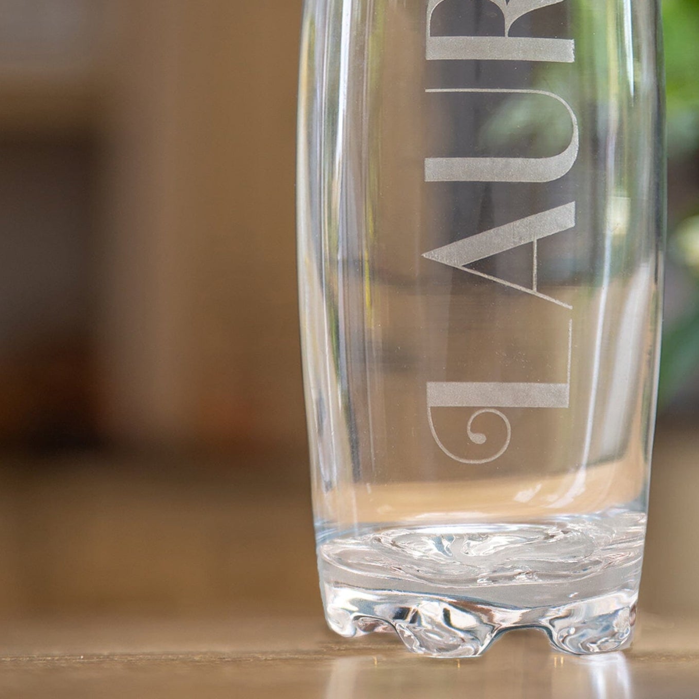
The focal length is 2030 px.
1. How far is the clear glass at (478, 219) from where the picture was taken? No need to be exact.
About 13 inches.
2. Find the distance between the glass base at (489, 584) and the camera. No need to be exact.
About 13 inches.
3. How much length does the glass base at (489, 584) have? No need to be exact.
About 2 inches.
